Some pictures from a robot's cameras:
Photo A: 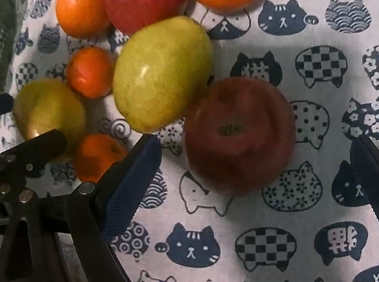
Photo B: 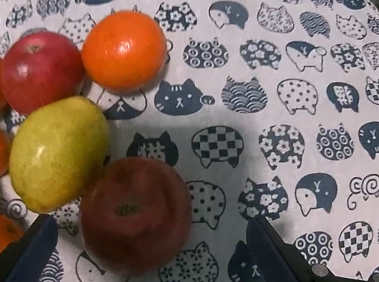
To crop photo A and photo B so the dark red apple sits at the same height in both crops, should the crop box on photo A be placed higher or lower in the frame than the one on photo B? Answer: higher
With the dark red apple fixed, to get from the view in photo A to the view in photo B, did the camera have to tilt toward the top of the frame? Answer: yes
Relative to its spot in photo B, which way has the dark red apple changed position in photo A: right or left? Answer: right
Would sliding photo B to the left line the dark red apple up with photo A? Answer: no
